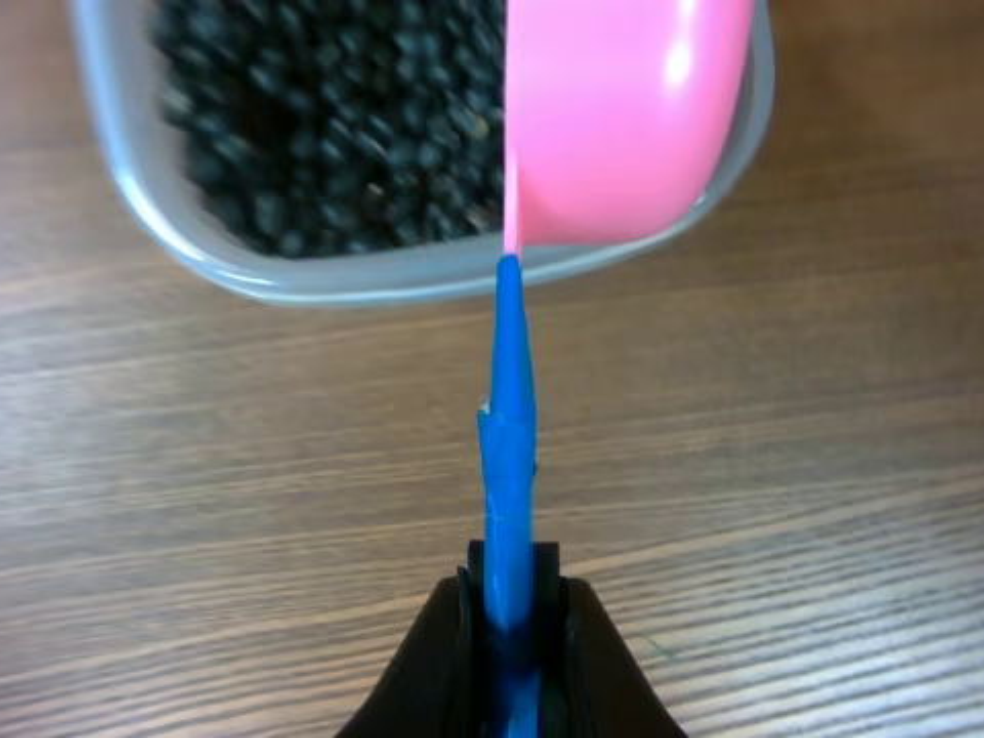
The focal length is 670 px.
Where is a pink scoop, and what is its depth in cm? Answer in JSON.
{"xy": [622, 64], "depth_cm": 10.5}
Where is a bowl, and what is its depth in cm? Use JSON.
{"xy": [439, 269], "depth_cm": 16.2}
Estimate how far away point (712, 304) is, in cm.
24.0
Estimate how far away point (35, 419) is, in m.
0.218
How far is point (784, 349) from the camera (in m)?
0.243
